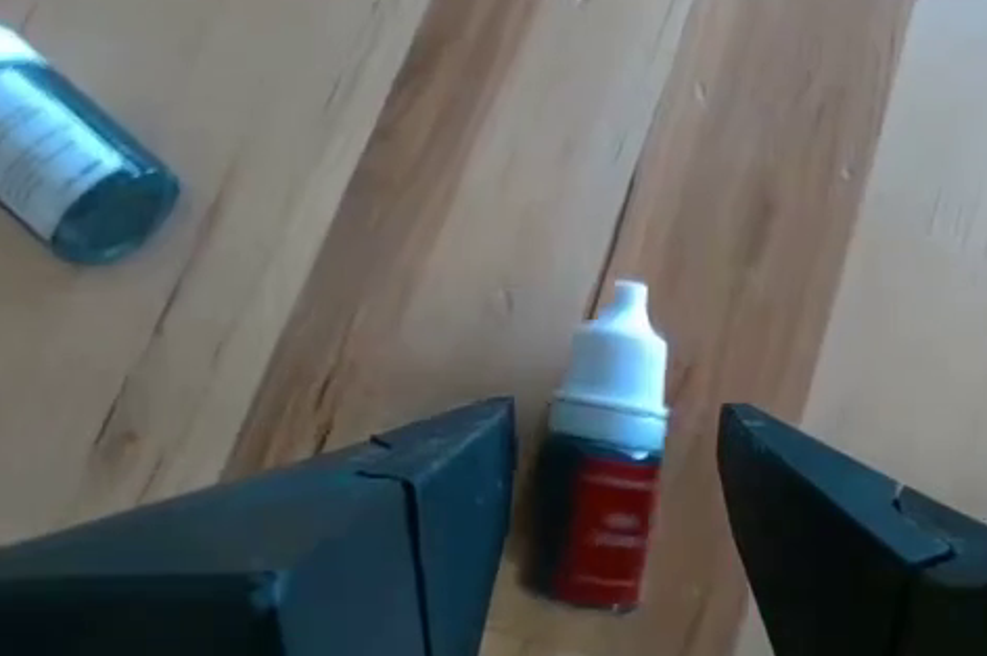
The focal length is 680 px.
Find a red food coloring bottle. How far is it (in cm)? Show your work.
Pixel: (607, 483)
Opposite edges: (579, 606), (623, 281)
Apparent span = √((623 − 579)² + (606 − 281)²) = 328 px
Real span ≈ 5.1 cm
Depth = focal length × real span / apparent span = 680 × 5.1 / 328 = 10.6 cm
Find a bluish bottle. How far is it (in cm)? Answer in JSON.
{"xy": [24, 113], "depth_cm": 8.4}
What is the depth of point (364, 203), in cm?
11.1
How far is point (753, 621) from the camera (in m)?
0.115
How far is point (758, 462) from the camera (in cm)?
8.8
